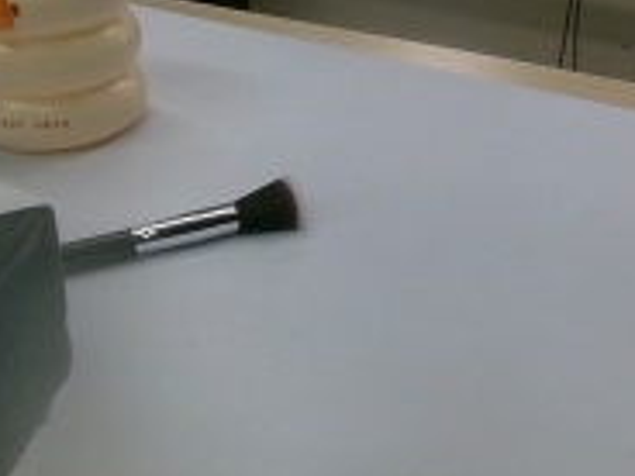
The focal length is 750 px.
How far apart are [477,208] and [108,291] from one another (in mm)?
170

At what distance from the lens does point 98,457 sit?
23.9cm

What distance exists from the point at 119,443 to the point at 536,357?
0.144 meters

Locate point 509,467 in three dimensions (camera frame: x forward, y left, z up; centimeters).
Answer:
(22.7, -5.8, -6.8)

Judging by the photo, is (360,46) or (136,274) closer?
(136,274)

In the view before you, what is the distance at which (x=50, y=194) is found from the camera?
37.8 cm

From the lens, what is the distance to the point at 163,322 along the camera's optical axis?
293 mm

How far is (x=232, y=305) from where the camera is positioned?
11.78 inches

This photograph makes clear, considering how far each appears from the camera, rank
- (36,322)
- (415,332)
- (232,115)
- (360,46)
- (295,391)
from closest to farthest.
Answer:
(36,322) → (295,391) → (415,332) → (232,115) → (360,46)

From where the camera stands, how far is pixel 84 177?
0.394 meters

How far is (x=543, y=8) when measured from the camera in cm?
151.8

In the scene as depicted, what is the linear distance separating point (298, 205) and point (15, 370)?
288 millimetres

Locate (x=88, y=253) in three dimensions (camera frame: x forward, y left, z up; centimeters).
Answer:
(32.1, 9.6, -0.6)

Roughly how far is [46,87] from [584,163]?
0.936ft

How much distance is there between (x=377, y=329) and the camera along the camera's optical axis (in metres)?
0.284

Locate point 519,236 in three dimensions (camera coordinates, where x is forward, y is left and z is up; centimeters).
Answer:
(33.4, -9.1, 0.1)

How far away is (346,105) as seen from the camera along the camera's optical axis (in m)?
0.466

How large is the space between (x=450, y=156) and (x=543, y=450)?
202mm

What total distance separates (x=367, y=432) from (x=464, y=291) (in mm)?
84

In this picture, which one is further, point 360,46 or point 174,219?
point 360,46

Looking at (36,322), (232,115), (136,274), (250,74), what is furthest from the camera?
(250,74)

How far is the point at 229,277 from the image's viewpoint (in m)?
0.315

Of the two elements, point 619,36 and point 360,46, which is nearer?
point 360,46
